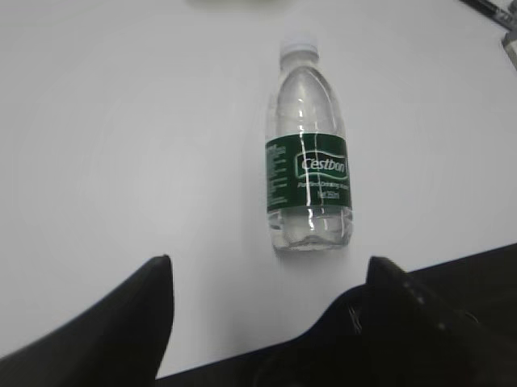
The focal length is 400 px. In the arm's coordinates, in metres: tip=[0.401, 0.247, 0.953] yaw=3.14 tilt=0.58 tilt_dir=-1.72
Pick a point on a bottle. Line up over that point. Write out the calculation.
Bottle: at (309, 201)
Where the gripper would land: (239, 269)
Offset right in the picture ≈ 0.044 m
Offset up in the picture ≈ 0.045 m
Picture right, in the arm's axes = (cos(yaw), sin(yaw)) = (cos(3.14), sin(3.14)) = (-1.000, 0.002)
Picture up, in the arm's axes = (-sin(yaw), cos(yaw)) = (-0.002, -1.000)
Move = offset right × picture right + offset up × picture up = 0.044 × (-1.000, 0.002) + 0.045 × (-0.002, -1.000) = (-0.044, -0.045) m
New position = tip + move = (0.401, 0.247) + (-0.044, -0.045) = (0.357, 0.202) m
Distance to move = √((-0.044)² + (-0.045)²) = 0.063 m
Lined up to begin with (within 0.02 m)? 0.063 ≥ 0.02, so no
